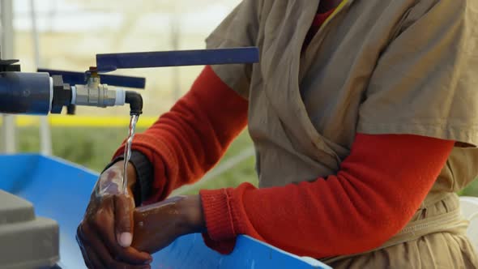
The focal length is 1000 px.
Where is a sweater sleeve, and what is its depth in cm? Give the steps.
Pixel: (334, 199)
Opposite edges: (205, 238), (443, 165)
Size in the image = √((443 - 205)² + (238 - 165)²) = 249 px
Physical size ≈ 33.8 cm
Distance = focal length · physical size / size in the image = 1000 · 33.8 / 249 = 135.7 cm
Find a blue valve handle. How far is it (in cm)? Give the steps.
Pixel: (176, 58)
Opposite edges: (96, 61), (258, 53)
Size in the image = √((258 - 96)² + (61 - 53)²) = 162 px
Physical size ≈ 19.9 cm
Distance = focal length · physical size / size in the image = 1000 · 19.9 / 162 = 122.8 cm
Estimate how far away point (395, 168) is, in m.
1.343
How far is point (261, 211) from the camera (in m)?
1.357
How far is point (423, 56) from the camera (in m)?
1.335
